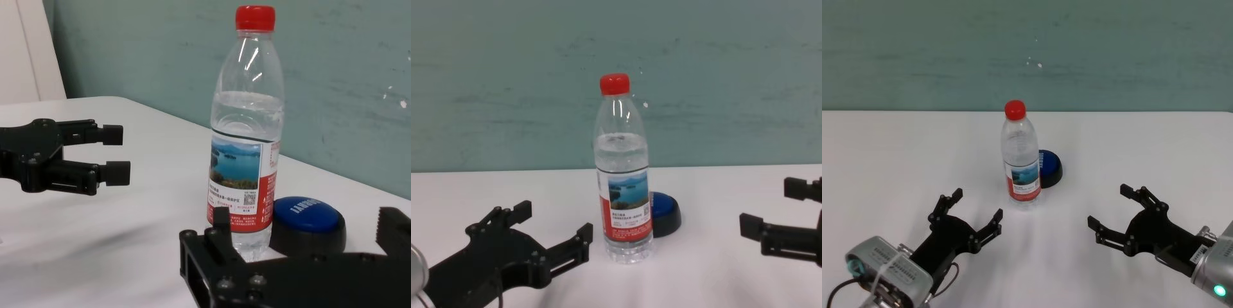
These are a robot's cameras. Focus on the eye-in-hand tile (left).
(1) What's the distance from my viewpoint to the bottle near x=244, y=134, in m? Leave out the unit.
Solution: 0.316
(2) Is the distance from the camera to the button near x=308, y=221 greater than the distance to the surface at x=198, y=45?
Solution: No
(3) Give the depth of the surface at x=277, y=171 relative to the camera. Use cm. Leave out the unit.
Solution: 58.3
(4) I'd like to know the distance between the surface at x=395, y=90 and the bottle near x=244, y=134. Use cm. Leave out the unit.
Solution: 30.1
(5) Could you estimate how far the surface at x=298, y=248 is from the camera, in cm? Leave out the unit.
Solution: 37.2
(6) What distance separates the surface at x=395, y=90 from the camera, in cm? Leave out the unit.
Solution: 51.5
